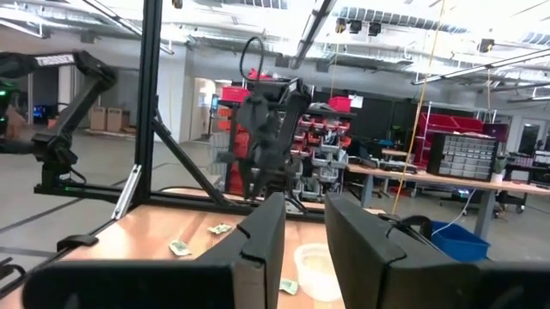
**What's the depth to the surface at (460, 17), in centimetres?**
367.7 centimetres

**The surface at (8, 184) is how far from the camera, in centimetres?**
325.8 centimetres

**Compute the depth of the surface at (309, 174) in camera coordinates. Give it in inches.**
90.6 inches

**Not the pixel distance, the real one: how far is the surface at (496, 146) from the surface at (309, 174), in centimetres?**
170.9 centimetres

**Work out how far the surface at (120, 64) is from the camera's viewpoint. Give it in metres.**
5.000 metres

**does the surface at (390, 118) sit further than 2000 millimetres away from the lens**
yes

